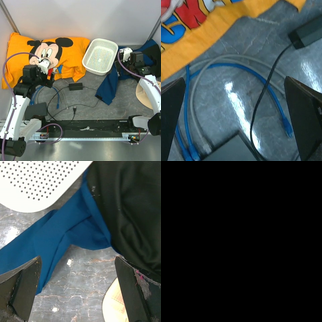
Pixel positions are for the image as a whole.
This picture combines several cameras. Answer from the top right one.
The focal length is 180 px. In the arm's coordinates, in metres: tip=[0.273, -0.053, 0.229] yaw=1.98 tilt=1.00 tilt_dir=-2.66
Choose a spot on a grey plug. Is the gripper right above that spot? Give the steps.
Grey plug: at (205, 146)
Spot straight below the gripper: (247, 79)
Offset right in the picture: about -0.085 m
Offset up in the picture: about -0.131 m
Picture right, in the arm's axes = (cos(yaw), sin(yaw)) = (cos(1.98), sin(1.98)) = (-0.398, 0.917)
Picture up, in the arm's axes = (-sin(yaw), cos(yaw)) = (-0.917, -0.398)
Move = offset right * picture right + offset up * picture up = -0.085 * (-0.398, 0.917) + (-0.131) * (-0.917, -0.398) = (0.154, -0.026) m
Goal = tip + move = (0.273, -0.053) + (0.154, -0.026) = (0.427, -0.079) m
Distance to move = sqrt(0.154^2 + (-0.026)^2) = 0.156 m
Lined up (within 0.02 m)? 0.156 >= 0.02, so no
